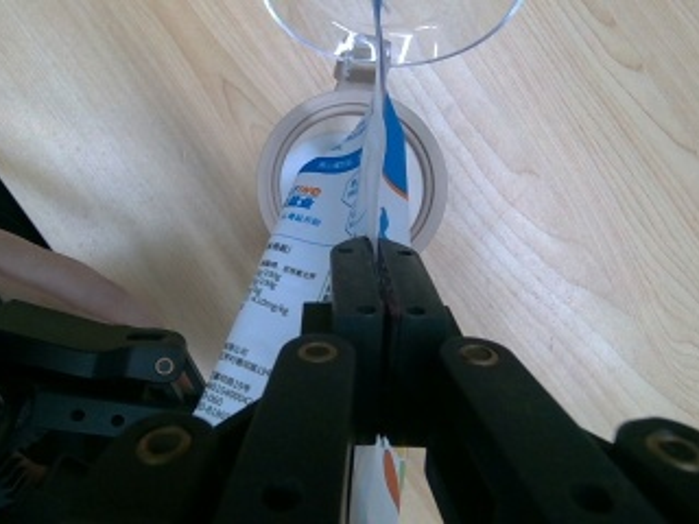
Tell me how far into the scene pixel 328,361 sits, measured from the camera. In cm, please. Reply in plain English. The depth of pixel 328,361 is 7 cm.
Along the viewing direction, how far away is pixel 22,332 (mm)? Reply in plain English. From where the picture was taken, pixel 22,332 is about 113 mm away.
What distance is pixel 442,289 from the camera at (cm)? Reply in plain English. Looking through the camera, pixel 442,289 is about 30 cm away.
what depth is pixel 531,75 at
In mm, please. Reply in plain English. The camera is separated from pixel 531,75 by 298 mm.
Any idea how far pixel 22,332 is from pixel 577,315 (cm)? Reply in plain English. Pixel 577,315 lies at a distance from pixel 22,332 of about 30 cm.
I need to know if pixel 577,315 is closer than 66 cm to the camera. Yep
